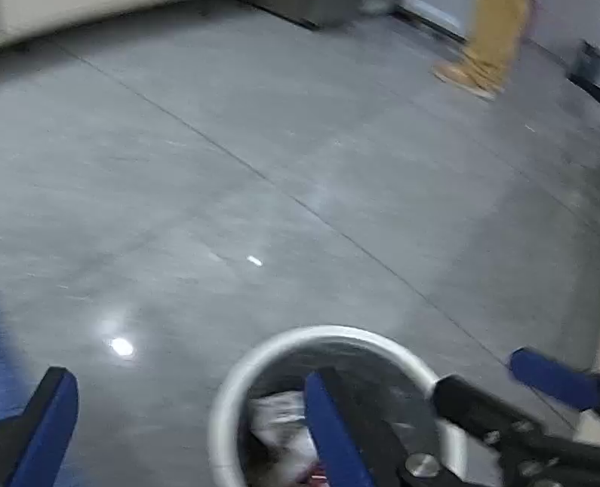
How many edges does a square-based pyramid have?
Eight edges

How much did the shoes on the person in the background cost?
The photo can't tell me that.

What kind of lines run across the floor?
Thin, dark, straight seams

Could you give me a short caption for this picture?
A robot's gripper hovers over a round bin while someone stands in the background.

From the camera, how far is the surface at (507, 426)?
Approx. 15.1 centimeters

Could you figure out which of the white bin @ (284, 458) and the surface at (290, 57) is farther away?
The surface at (290, 57)

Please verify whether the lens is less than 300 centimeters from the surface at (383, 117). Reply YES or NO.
YES

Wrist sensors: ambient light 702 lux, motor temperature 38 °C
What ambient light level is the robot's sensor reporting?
The sensor reports an ambient light level of 702 lux.

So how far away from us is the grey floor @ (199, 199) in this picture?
Approx. 97.1 centimeters

